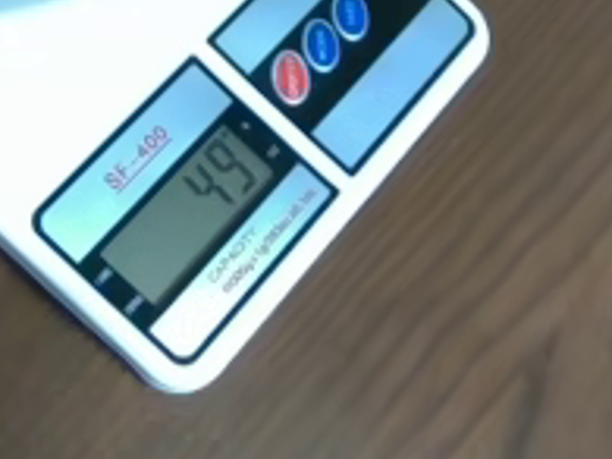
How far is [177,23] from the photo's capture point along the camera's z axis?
0.281 metres

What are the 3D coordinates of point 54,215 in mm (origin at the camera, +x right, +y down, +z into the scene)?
(-64, -4, 254)

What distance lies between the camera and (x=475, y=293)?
0.992ft

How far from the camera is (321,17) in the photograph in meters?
0.299

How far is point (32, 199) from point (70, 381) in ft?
0.160

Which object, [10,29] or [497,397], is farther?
[497,397]

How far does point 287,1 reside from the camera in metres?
0.295

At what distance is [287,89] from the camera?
288 millimetres

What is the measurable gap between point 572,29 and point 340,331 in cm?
13.3

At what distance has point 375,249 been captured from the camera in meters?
0.298

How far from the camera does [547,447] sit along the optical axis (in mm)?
291

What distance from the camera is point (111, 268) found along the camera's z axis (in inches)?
10.08

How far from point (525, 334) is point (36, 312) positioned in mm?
139

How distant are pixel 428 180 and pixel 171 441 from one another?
11.0cm

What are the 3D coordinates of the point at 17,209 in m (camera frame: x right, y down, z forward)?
(-0.073, -0.005, 0.251)

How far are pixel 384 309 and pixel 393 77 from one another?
0.220ft

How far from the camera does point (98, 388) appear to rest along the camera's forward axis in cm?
26.2

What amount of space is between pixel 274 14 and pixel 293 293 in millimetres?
79

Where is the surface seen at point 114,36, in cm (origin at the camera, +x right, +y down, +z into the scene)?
(-5.2, -5.2, 27.4)
